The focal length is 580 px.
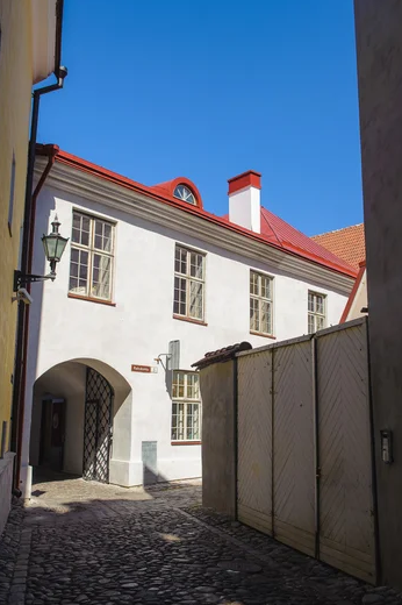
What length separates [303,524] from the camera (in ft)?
21.4

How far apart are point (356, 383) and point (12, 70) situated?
513 cm

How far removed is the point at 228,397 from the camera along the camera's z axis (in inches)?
356

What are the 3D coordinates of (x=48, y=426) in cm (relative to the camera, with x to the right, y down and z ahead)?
(-439, 355, 1654)

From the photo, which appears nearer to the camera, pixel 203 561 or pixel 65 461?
pixel 203 561

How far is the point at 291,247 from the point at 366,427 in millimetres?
12761

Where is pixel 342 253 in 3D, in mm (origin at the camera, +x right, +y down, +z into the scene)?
(5916, -2065, 24368)

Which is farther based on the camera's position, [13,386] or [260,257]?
[260,257]

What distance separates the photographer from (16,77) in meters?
7.37

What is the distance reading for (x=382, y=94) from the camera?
19.2 feet

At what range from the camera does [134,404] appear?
12.9 m

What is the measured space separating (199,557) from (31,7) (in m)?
8.55

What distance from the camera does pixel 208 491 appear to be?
958 centimetres

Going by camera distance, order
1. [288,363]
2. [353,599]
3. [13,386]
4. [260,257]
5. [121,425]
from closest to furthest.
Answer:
[353,599]
[288,363]
[13,386]
[121,425]
[260,257]

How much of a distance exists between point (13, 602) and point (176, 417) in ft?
30.5

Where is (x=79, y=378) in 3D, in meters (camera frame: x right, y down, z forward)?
(-3.07, 1.93, 14.60)

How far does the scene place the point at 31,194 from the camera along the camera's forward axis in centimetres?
1119

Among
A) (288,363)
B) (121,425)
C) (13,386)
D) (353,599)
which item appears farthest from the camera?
(121,425)

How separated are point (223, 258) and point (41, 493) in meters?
7.51

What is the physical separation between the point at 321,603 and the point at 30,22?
9240mm

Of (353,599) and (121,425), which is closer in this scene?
(353,599)

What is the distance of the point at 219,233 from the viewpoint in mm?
15176

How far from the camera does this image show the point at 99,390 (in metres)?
14.0
